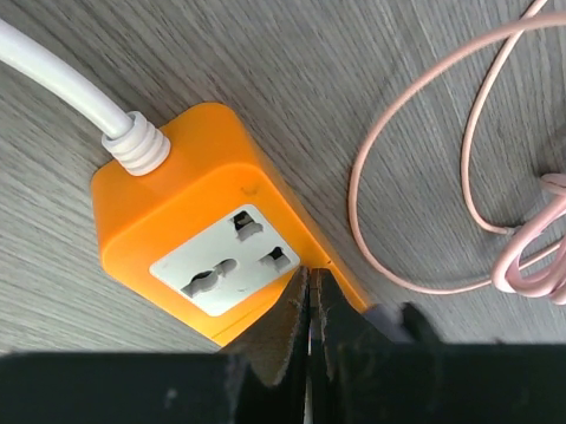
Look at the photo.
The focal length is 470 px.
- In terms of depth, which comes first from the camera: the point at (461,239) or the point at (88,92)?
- The point at (88,92)
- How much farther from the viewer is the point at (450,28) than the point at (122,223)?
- 2.9 cm
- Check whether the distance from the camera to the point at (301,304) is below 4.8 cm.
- No
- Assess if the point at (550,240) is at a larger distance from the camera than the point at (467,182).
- Yes
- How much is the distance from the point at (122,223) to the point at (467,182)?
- 14.1 cm
